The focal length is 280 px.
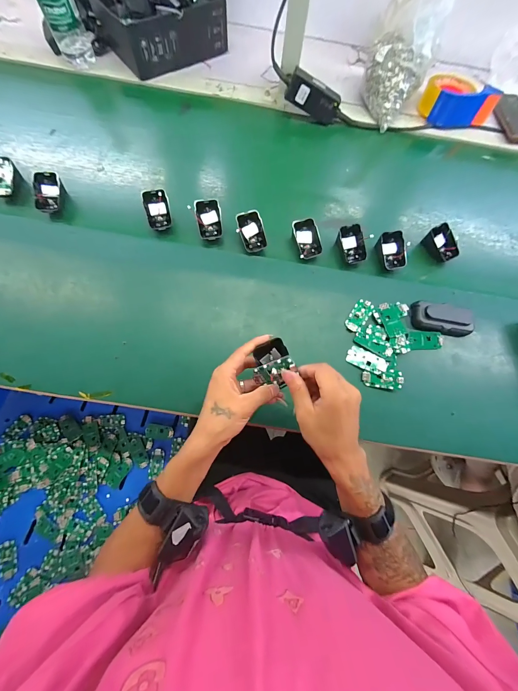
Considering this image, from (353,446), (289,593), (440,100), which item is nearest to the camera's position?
(289,593)

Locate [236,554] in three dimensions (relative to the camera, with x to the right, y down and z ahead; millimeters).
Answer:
(-27, 244, 323)

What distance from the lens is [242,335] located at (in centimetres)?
48.5

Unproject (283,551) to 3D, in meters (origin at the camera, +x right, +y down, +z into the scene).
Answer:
(0.030, 0.256, 0.344)

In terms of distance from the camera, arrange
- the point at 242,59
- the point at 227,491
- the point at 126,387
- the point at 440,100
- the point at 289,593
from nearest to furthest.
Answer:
the point at 289,593 < the point at 126,387 < the point at 227,491 < the point at 440,100 < the point at 242,59

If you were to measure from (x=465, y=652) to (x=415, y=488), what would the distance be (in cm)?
85.6

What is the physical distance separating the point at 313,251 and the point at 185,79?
529 mm

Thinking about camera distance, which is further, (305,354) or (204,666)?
(305,354)

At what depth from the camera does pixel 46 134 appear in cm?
56.7

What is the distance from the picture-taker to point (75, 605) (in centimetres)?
24.2

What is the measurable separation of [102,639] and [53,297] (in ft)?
1.496

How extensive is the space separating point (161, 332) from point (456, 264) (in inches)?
23.16

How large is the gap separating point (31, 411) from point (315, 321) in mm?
663

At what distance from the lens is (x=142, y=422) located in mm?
637

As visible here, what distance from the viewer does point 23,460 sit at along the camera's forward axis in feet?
1.949

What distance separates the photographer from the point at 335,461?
12.50 inches

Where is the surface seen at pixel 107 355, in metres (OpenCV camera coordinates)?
(-0.256, 0.017, 0.466)

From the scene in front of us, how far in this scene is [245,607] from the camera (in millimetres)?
232

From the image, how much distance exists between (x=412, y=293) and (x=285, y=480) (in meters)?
0.446

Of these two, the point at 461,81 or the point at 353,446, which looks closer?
the point at 353,446

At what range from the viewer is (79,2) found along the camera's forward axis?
630 millimetres

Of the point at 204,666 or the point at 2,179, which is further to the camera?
the point at 2,179

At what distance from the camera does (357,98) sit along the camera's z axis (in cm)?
65.9
